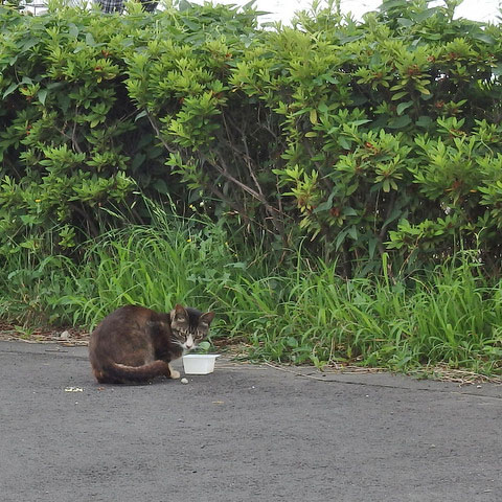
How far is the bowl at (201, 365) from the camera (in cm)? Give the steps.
Edge pixels: (182, 364), (215, 364)
Actual span ≈ 9.8 cm
Span in the image = 215 - 182 = 33 px
Focal length ≈ 2240 px
Depth = focal length · actual span / span in the image = 2240 · 9.8 / 33 = 665.2 cm
